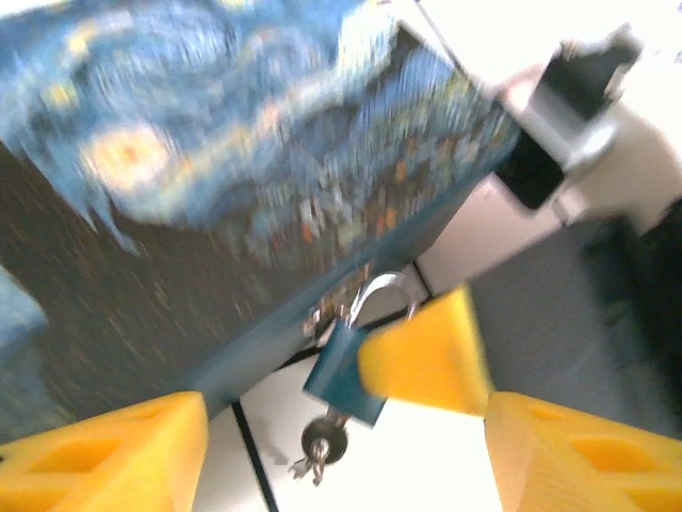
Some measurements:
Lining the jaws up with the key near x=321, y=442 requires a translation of 7 mm to the left and 39 mm down.
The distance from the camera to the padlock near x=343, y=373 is 123 mm.
